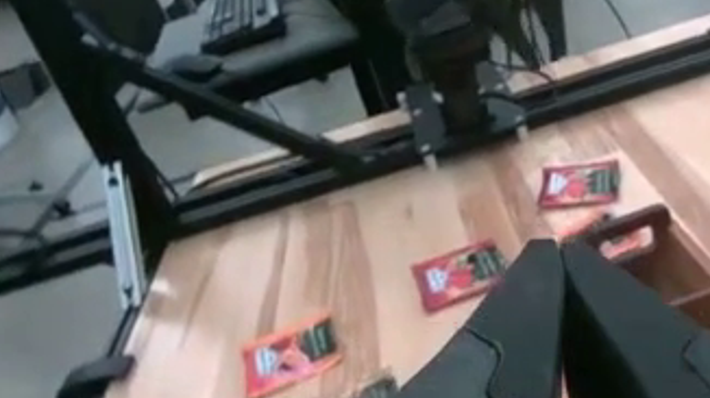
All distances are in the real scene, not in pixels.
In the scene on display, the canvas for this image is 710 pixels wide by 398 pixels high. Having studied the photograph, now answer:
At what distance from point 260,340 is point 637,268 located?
0.31 m

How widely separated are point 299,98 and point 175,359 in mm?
760

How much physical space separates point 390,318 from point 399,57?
674 mm

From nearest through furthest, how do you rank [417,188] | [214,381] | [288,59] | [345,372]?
[345,372]
[214,381]
[417,188]
[288,59]

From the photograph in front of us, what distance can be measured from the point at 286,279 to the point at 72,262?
0.962ft

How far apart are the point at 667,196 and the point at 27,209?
3208mm

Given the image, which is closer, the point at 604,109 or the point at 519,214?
the point at 519,214

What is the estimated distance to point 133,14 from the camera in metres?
4.20

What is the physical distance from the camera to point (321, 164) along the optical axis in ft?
2.71

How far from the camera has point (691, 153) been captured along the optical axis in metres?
0.63

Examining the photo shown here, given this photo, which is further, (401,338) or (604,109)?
(604,109)

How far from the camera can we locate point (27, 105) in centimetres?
463.2

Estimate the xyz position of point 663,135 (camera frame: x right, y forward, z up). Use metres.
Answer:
(0.312, 0.676, 0.063)

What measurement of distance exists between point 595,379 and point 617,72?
0.80 m

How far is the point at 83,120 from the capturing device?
774 millimetres

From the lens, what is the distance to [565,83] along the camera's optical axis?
819mm

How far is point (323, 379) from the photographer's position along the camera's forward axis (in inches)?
21.80

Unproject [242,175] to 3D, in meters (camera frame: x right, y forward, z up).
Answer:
(-0.132, 0.903, 0.031)

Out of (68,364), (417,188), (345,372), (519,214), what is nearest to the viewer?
(345,372)

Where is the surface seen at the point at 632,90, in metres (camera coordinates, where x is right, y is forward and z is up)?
(0.319, 0.770, 0.125)

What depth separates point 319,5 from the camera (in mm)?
1337

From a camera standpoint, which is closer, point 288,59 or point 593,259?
point 593,259

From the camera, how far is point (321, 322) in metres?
0.61
